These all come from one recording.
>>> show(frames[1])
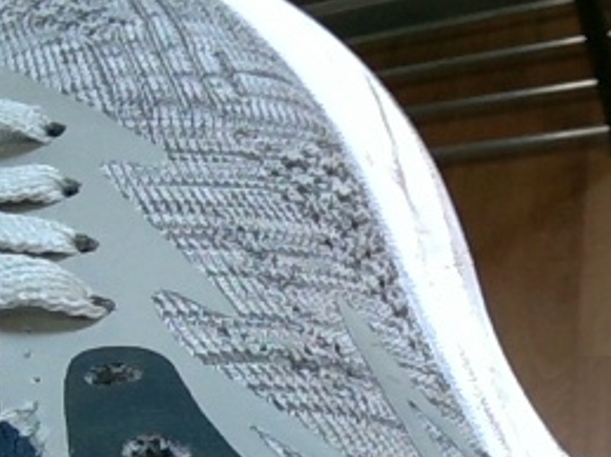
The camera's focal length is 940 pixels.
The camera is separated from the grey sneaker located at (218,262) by 113 mm.
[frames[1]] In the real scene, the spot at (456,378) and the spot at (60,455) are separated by 54 mm, point to point.
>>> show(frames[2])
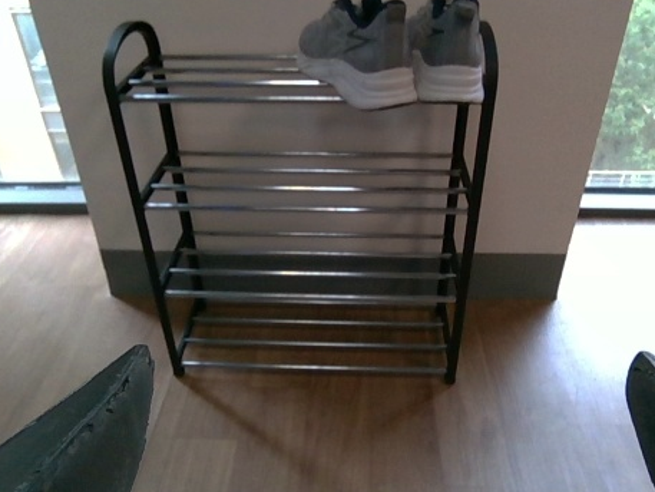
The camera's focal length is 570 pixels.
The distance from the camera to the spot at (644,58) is 1198 mm.
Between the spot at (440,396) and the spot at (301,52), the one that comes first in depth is the spot at (301,52).
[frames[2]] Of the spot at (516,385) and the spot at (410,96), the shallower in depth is the spot at (410,96).
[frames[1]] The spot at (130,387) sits 90 mm from the camera.
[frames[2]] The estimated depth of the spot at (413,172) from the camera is 1012 mm.
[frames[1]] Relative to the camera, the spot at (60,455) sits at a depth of 79 mm.
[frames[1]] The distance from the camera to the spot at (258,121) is 142 mm.
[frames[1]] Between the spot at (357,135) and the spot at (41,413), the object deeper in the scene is the spot at (357,135).
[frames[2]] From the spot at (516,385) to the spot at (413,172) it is 409 mm.
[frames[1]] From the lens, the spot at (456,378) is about 116 mm away.
